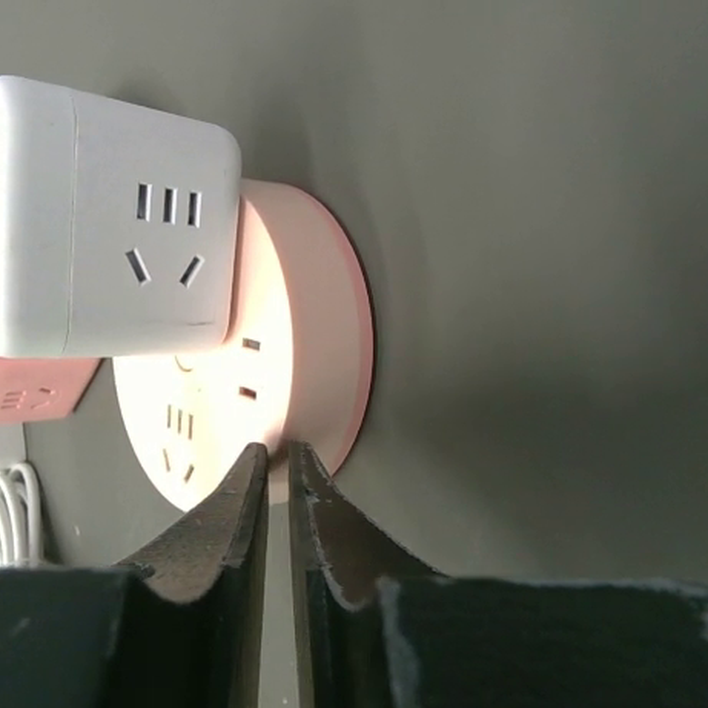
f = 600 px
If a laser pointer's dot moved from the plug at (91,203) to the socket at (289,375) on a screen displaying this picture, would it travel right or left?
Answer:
Right
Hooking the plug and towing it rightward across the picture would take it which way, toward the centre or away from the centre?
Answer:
Toward the centre
